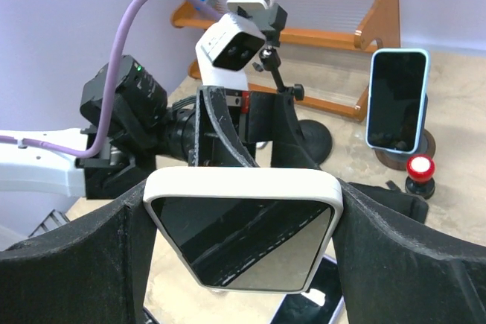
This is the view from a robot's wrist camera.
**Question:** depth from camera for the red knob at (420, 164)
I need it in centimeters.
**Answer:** 44.1 centimeters

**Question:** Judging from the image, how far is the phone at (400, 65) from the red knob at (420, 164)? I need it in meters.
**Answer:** 0.139 meters

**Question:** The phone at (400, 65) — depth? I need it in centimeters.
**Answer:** 44.5 centimeters

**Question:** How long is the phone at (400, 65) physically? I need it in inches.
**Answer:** 5.9 inches

